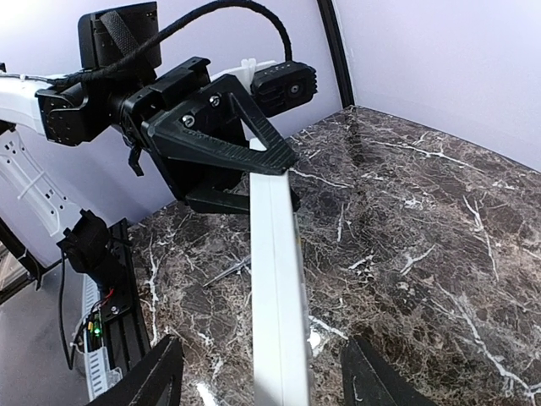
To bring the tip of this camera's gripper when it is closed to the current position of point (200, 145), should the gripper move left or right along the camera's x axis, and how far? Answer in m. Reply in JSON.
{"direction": "left", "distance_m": 0.033}

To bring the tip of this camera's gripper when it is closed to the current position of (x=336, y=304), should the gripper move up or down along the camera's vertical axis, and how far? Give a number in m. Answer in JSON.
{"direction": "down", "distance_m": 0.075}

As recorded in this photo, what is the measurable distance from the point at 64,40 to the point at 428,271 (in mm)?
767

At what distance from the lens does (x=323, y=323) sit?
1.077 ft

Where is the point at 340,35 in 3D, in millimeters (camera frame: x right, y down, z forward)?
(221, -476, 710)

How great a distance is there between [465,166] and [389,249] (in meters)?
0.254

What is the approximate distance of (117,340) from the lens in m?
0.386

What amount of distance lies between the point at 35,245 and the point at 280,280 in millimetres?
755

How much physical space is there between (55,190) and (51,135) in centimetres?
18.3

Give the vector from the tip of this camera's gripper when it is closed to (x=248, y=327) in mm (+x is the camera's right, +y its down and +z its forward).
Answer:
(-19, 110, 262)

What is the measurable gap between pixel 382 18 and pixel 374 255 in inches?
21.94

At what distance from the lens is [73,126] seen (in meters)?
0.226

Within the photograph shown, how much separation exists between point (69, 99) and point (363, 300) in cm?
39.2

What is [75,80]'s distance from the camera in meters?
0.227

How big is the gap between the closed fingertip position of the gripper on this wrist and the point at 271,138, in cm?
10.4

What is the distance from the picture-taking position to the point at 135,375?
6.4cm

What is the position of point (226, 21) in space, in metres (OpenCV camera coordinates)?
(-0.083, -0.428, 0.587)

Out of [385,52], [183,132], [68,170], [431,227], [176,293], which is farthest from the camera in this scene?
[385,52]

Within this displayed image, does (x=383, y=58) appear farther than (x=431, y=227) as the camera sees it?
Yes

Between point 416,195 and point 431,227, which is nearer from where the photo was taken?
point 431,227

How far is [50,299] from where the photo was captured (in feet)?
1.667

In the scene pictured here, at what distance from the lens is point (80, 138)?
0.234m

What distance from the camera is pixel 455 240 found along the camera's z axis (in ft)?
1.141

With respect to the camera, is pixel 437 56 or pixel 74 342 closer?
pixel 74 342

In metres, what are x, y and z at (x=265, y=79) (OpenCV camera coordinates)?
(0.002, -0.097, 0.211)

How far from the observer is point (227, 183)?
0.692 ft

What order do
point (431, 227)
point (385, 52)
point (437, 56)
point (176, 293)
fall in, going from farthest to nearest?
1. point (385, 52)
2. point (437, 56)
3. point (176, 293)
4. point (431, 227)
